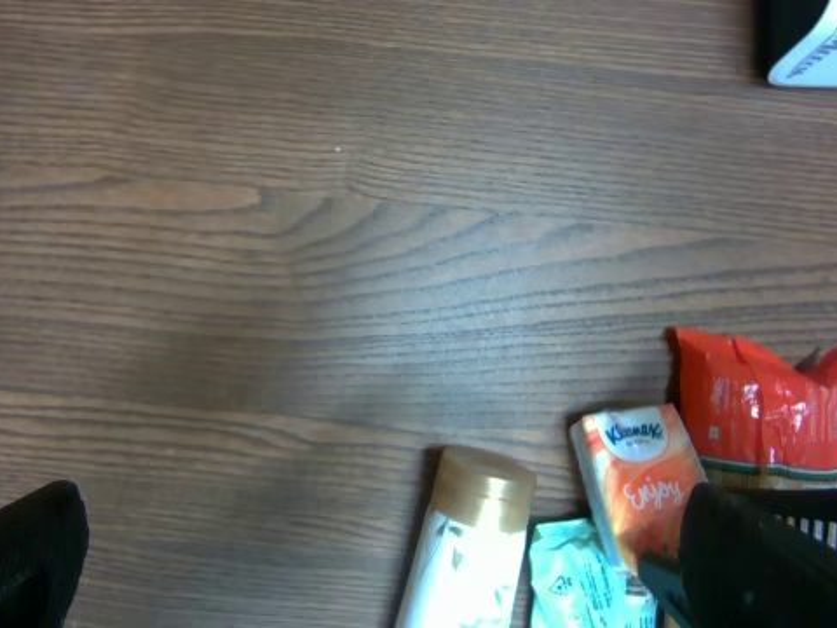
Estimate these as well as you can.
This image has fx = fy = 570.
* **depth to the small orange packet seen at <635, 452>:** 280 millimetres
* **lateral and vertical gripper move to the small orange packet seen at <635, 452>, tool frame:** 130 millimetres right and 112 millimetres down
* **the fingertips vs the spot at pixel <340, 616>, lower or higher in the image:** higher
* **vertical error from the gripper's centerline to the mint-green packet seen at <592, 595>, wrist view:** 176 millimetres down
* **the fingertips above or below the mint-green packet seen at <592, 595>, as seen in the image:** above
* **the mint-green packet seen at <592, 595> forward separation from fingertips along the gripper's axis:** 120 millimetres
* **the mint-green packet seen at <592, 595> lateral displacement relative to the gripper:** 109 millimetres right
